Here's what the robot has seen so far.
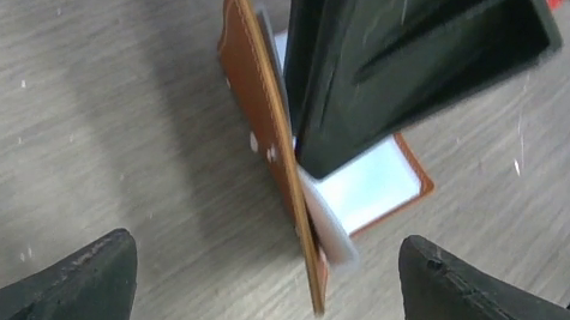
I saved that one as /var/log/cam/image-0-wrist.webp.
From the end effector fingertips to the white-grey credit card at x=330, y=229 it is 2.8 cm.
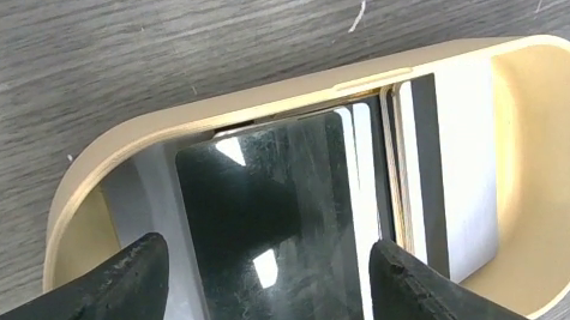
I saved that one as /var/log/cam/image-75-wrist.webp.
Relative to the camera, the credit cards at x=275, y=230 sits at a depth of 16.0 cm.
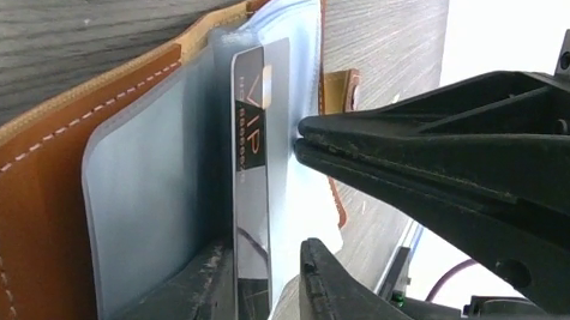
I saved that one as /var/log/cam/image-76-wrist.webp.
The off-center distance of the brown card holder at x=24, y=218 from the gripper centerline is 3.7 cm left.
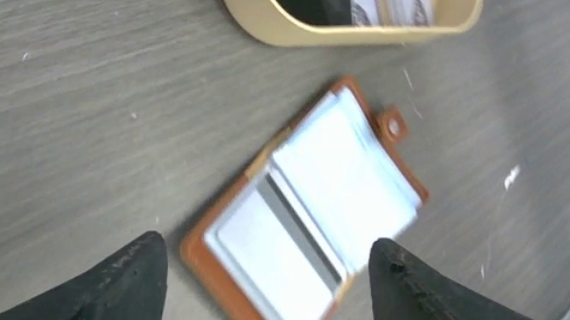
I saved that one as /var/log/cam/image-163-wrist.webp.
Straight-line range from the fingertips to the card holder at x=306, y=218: 15.3 cm.
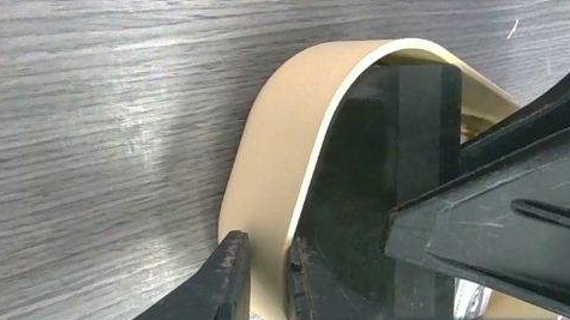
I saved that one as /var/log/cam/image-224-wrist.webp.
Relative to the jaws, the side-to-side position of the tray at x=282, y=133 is 0.5 cm right.
